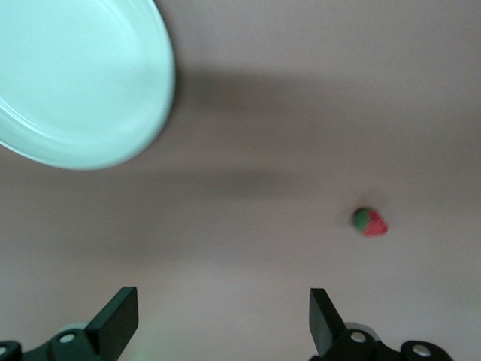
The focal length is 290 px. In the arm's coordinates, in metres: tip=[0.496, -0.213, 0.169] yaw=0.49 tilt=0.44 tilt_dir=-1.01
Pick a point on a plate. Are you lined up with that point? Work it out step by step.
Plate: pixel (87, 69)
Where the gripper would land: (226, 159)
Error right in the image ≈ -0.122 m
Error up in the image ≈ 0.096 m
Image right, in the arm's axes = (cos(yaw), sin(yaw)) = (cos(0.49), sin(0.49)) = (0.882, 0.471)
Image up, in the arm's axes = (-sin(yaw), cos(yaw)) = (-0.471, 0.882)
Move = error right * image right + error up * image up = -0.122 * (0.882, 0.471) + 0.096 * (-0.471, 0.882) = (-0.153, 0.027) m
Goal = tip + move = (0.496, -0.213) + (-0.153, 0.027) = (0.343, -0.186) m
Length of the move = sqrt((-0.153)^2 + 0.027^2) = 0.155 m
Lined up (within 0.02 m)? 0.155 >= 0.02, so no
